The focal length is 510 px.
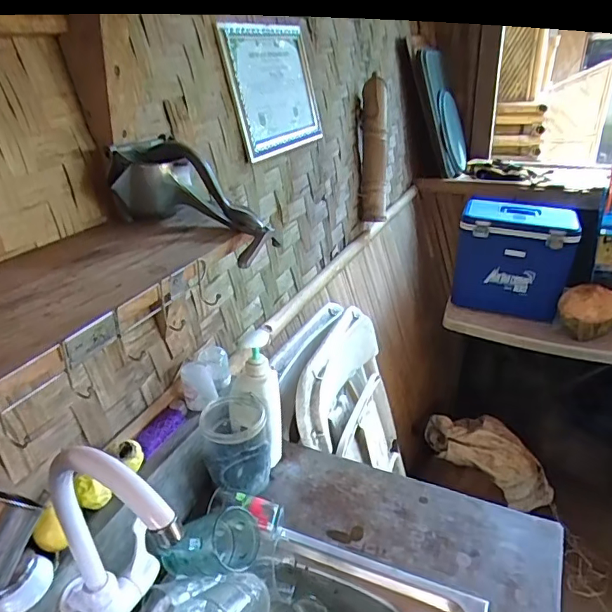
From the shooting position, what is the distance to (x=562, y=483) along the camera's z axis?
6.325 feet

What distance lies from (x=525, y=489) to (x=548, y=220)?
2.915ft

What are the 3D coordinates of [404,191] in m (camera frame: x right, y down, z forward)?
(0.383, -0.447, 1.978)

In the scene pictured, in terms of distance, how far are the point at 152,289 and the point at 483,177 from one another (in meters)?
1.795

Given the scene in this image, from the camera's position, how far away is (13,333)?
44.5cm

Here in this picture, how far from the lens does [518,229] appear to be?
5.527 ft

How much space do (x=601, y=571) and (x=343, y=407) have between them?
1.092m

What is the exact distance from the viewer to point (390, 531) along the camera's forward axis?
2.418 ft

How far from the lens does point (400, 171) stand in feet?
6.254

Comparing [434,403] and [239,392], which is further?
[434,403]

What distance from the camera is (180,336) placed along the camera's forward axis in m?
0.855

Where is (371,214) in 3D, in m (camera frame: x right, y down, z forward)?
(0.200, -0.281, 1.554)

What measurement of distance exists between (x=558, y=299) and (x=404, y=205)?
2.116 ft

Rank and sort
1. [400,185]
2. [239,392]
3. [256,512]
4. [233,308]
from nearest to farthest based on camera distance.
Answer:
[256,512] → [239,392] → [233,308] → [400,185]

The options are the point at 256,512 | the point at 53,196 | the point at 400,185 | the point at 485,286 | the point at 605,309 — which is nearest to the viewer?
the point at 53,196

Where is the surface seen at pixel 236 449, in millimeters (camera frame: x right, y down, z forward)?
(-101, 209, 738)

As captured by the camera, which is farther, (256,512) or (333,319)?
(333,319)

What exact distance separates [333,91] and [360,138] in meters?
0.211

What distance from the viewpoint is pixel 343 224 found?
4.844 feet

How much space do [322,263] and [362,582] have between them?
83.1cm

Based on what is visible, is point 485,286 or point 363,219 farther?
point 485,286

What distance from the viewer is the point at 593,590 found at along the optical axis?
149.2cm

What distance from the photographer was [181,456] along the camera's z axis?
0.765m
